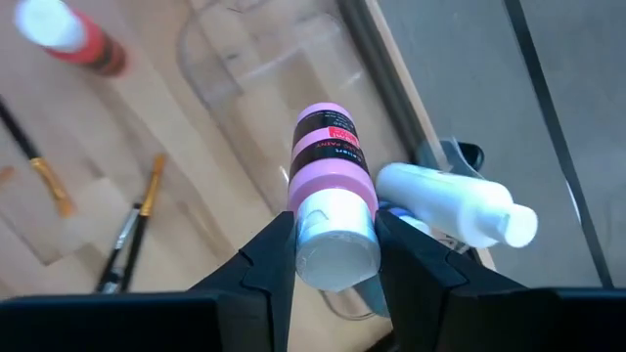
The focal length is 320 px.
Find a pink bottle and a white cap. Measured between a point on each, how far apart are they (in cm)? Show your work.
Pink bottle: pixel (334, 203), depth: about 9.8 cm
White cap: pixel (337, 249), depth: about 9.2 cm
Gap across the image: about 1.3 cm
Depth gap = 9.8 - 9.2 = 0.6 cm
Distance = sqrt(gap across the image^2 + depth gap^2) = sqrt(1.3^2 + 0.6^2) = 1.4 cm
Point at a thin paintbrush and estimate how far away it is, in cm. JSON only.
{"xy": [40, 165], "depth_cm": 27.1}
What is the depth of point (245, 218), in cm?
32.3
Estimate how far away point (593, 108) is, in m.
1.547
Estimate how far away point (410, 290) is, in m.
0.080
